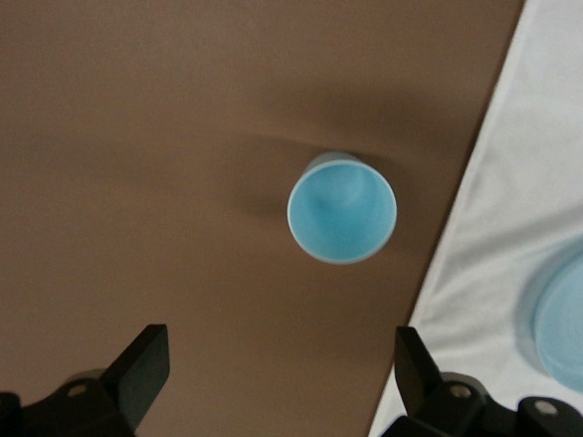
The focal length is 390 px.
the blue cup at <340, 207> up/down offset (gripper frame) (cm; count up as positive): 4.1
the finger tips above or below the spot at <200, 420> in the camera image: above
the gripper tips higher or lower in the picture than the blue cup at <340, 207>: lower
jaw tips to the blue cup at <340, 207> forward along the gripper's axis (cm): 19.4
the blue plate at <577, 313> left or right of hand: right
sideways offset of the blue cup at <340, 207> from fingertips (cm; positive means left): -4.2
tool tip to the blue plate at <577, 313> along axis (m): 0.219
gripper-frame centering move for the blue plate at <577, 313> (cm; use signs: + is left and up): (-28.6, -6.9)
